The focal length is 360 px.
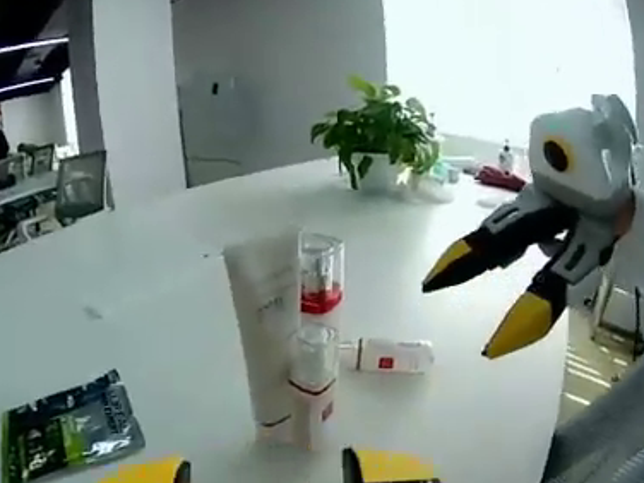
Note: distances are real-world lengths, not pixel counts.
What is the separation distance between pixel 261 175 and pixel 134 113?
5.813 feet

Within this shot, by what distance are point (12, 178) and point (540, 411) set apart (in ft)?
11.065

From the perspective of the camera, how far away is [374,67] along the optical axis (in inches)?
96.19

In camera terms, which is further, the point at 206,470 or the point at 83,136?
the point at 83,136

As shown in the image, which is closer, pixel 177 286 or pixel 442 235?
pixel 177 286

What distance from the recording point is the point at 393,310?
487mm

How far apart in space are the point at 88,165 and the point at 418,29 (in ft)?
7.821

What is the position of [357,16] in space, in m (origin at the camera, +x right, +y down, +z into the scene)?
(0.336, -1.721, 2.368)

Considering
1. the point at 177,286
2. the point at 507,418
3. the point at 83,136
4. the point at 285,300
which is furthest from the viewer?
the point at 83,136

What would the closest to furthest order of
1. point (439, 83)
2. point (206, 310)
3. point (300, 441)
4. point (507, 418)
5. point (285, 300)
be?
1. point (285, 300)
2. point (300, 441)
3. point (507, 418)
4. point (206, 310)
5. point (439, 83)

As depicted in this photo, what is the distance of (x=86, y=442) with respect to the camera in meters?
0.241

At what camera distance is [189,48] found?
11.093ft

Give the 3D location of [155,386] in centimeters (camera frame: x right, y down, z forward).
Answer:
(-17.5, 15.2, 33.0)

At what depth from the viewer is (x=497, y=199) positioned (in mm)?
1146

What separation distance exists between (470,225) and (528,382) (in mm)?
566

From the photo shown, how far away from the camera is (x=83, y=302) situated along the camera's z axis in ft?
1.587

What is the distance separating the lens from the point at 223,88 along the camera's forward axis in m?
3.163

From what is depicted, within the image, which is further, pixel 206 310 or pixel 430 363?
pixel 206 310

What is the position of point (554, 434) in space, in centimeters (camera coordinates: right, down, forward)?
(24.5, 17.8, 27.0)

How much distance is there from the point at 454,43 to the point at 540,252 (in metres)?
2.022

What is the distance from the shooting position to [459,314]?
47.8 cm

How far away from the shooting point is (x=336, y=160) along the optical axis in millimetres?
1764

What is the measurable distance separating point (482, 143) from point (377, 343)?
224.2 cm
